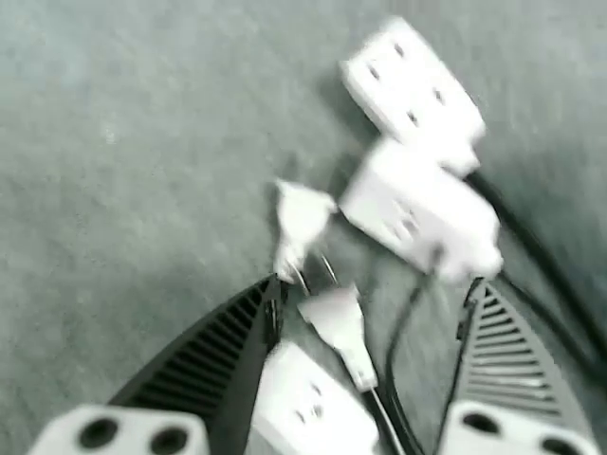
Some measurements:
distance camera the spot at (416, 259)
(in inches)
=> approximately 6.5 in
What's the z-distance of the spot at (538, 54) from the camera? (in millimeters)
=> approximately 162 mm
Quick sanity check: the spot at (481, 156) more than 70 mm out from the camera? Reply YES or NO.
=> YES
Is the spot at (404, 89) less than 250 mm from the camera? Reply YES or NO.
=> YES
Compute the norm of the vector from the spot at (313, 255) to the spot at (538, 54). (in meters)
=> approximately 0.115 m
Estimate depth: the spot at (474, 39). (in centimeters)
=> approximately 16.6 cm
